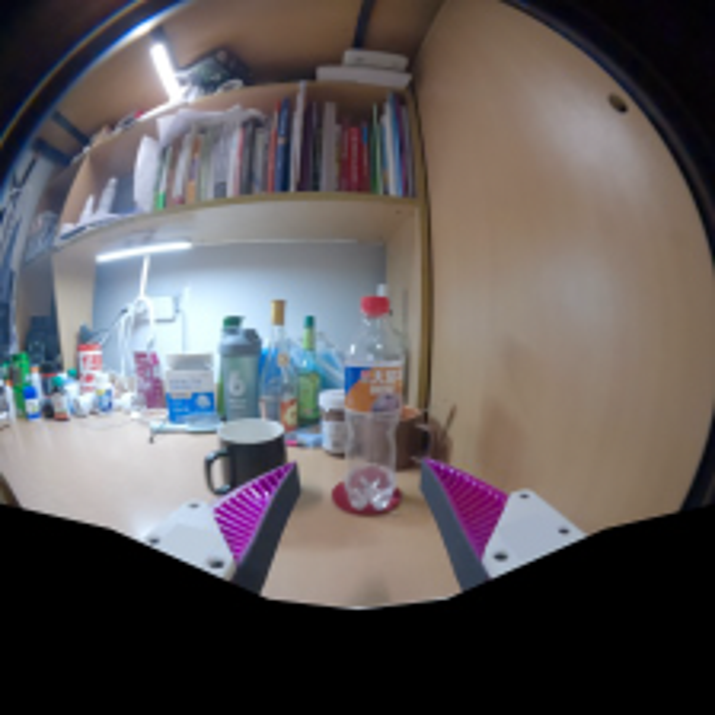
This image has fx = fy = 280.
Relative to the camera, is the black mug seen at (247, 458) farther off than the wooden panel seen at (560, 225)? Reply YES or NO. YES
From the camera, how far is the bookshelf seen at (256, 161)? 46.3 cm
The point at (509, 199) — depth? 24.2 cm
Distance from camera: which is greater, the point at (263, 391) or the point at (394, 272)? the point at (394, 272)
Find the depth of the point at (499, 269). 28.4 cm
depth of the point at (435, 400) 47.3 cm
In this picture, how far from the camera is the point at (474, 426)? 34.3 cm
Based on this photo, what's the distance between the bookshelf seen at (256, 161) and the black mug seen at (247, 458)? 57.6 cm
